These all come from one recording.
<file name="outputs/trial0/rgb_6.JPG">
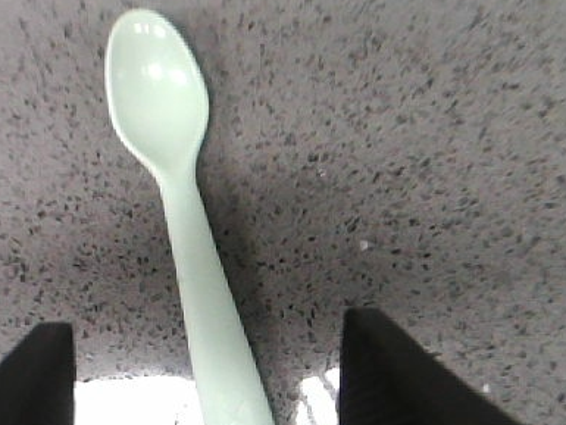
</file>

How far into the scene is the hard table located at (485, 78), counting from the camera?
Around 24.2 centimeters.

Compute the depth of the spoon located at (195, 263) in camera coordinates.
Looks like 22.5 centimeters.

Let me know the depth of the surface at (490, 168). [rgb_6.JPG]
It's 24.0 centimeters away.

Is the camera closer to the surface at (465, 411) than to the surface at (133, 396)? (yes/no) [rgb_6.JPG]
yes

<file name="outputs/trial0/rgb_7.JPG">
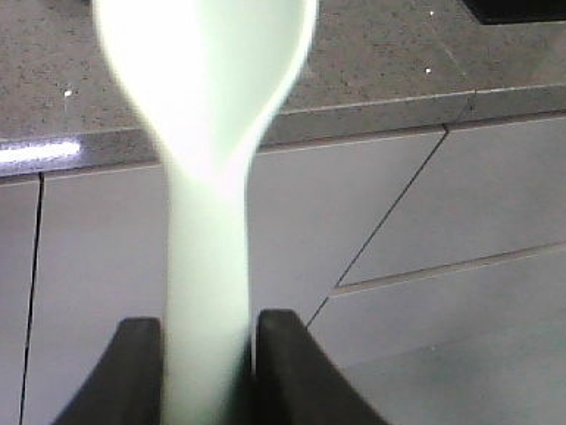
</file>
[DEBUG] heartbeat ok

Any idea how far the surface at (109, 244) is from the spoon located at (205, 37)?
Somewhere around 56.2 centimeters.

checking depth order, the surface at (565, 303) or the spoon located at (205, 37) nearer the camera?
The spoon located at (205, 37) is closer.

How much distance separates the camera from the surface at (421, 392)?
About 146.2 centimeters.

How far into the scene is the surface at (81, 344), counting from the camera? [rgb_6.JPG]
About 23.1 centimeters.

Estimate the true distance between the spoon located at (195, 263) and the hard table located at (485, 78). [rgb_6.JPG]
Best guess: 11.2 centimeters.

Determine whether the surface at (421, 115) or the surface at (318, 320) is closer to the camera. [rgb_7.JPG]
The surface at (421, 115), it seems.

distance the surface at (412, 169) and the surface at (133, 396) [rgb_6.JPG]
Best guess: 11.6 centimeters.

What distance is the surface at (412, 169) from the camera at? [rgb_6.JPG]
It's roughly 23.9 centimeters from the lens.

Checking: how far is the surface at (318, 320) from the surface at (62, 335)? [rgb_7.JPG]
roughly 39.2 centimeters

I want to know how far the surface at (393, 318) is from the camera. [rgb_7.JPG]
Maybe 116.8 centimeters.

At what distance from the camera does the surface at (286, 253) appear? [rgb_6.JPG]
Depth: 23.6 centimeters.

